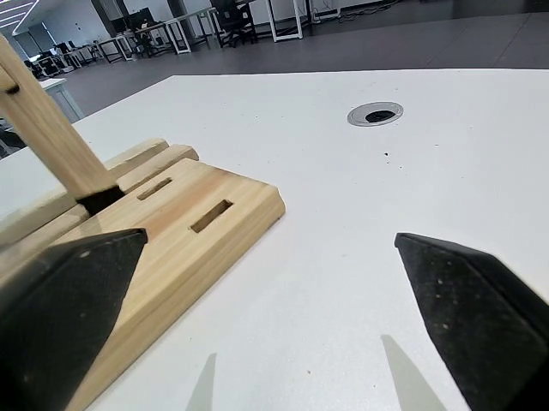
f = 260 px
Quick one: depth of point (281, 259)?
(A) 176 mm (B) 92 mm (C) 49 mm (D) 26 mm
(A) 176 mm
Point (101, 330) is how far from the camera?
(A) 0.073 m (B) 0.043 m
(A) 0.073 m
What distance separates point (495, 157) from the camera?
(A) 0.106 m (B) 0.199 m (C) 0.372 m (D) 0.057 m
(B) 0.199 m
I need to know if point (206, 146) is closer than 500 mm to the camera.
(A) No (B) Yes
(B) Yes
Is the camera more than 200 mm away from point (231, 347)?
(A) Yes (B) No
(B) No
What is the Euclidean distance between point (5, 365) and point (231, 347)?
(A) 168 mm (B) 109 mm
(B) 109 mm
